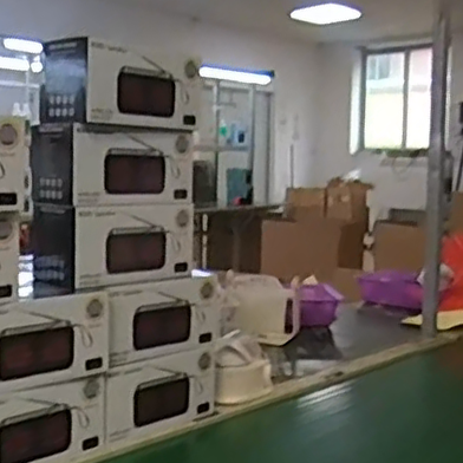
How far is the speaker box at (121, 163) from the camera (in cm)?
102.8
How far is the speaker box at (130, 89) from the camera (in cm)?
99.8
